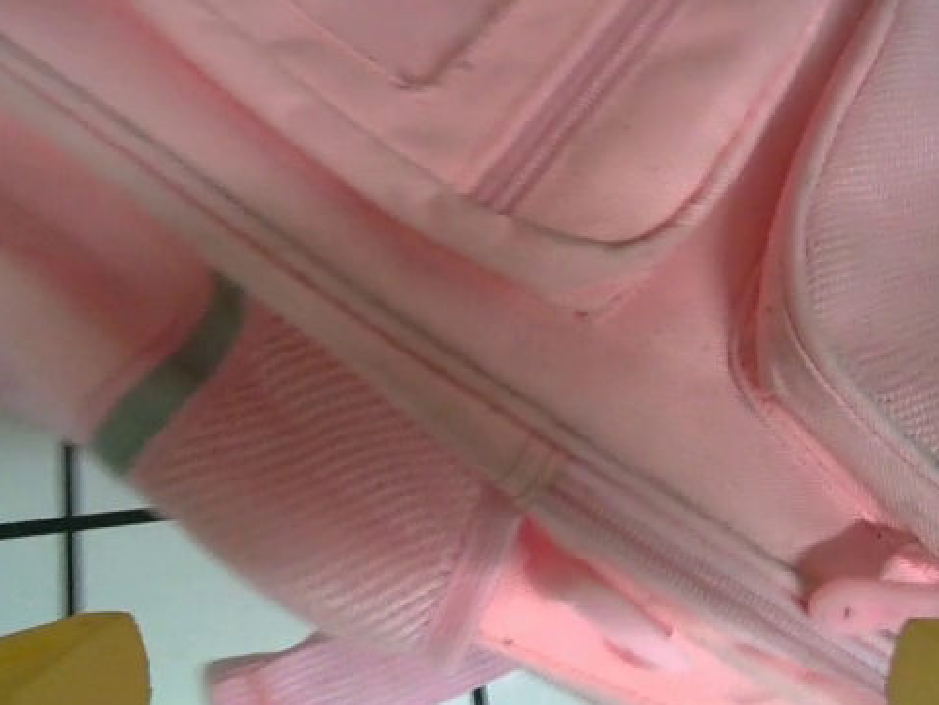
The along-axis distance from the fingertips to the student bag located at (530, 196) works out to 7.3 cm.
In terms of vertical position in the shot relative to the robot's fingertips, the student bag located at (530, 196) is further up.
